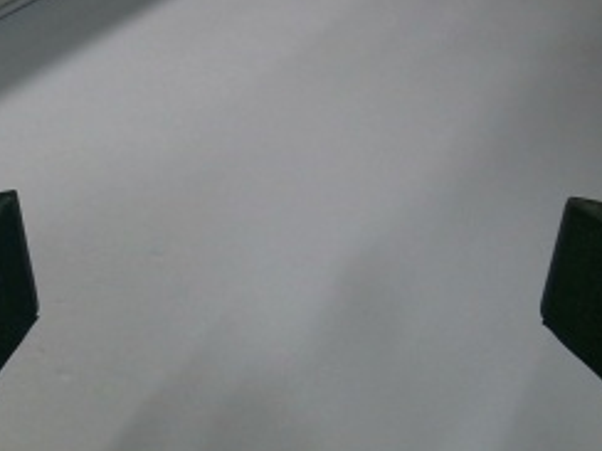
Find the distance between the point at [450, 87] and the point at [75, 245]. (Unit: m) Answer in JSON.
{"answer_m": 0.156}
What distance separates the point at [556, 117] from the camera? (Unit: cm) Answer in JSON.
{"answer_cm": 21.8}
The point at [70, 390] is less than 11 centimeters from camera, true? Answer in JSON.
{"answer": false}
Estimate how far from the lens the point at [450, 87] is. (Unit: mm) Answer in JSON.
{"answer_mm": 222}
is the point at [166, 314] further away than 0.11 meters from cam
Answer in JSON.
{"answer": true}
